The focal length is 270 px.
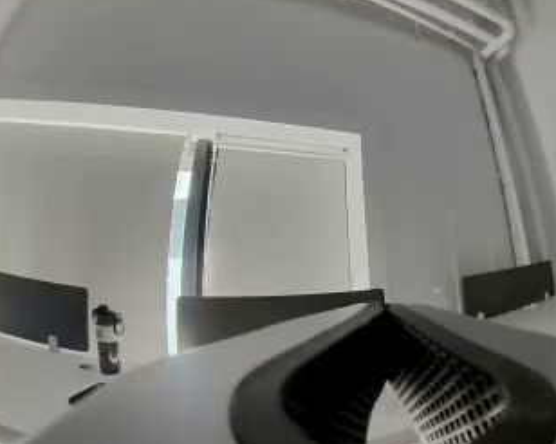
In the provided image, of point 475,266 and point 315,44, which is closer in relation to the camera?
point 475,266

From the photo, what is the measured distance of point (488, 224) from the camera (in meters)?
1.336

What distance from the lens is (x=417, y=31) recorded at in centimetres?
154.0

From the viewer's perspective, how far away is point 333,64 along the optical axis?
1.395 meters

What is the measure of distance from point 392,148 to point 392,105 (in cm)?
29.9

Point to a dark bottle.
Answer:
[107,342]

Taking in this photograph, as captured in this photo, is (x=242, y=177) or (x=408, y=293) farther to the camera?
(x=242, y=177)

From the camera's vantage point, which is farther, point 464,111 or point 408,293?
point 464,111

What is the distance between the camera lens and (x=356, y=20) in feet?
4.921

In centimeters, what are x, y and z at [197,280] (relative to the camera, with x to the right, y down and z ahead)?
(-37.3, 26.9, 133.2)

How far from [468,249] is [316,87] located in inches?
49.68

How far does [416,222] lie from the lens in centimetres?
127.6

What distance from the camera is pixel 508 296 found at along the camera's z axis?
1.122 metres

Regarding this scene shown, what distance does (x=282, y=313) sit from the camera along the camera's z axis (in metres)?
1.049

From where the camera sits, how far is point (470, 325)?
78 mm

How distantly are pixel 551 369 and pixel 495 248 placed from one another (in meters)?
1.775

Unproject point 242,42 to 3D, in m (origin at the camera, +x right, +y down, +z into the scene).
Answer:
(-0.249, -0.942, 1.342)

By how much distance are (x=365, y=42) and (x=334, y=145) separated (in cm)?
76.7
